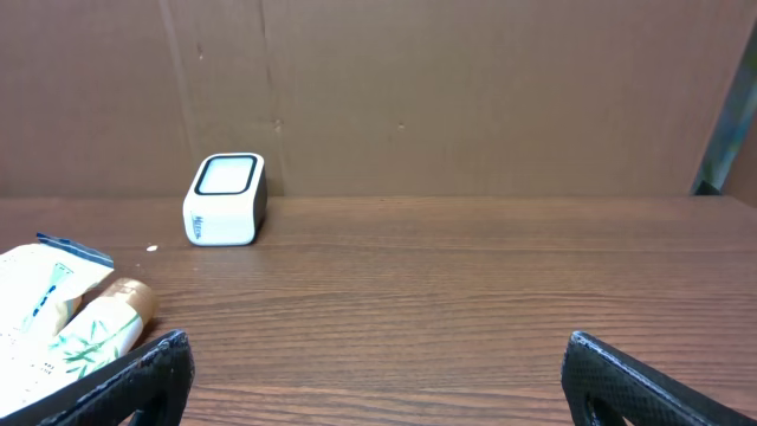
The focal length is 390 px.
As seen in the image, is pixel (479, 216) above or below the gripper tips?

In the image, pixel (479, 216) is above the gripper tips.

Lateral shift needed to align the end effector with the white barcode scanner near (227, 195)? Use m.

Roughly 0.192 m left for the white barcode scanner near (227, 195).

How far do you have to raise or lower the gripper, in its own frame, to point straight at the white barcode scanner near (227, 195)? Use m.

In the tool frame, the vertical correction needed to align with the white barcode scanner near (227, 195) is 0.115 m down.

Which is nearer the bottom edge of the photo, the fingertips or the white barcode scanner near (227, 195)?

The fingertips are closer to the bottom edge than the white barcode scanner near (227, 195).

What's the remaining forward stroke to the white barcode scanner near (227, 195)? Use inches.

Around 15.1 in forward.

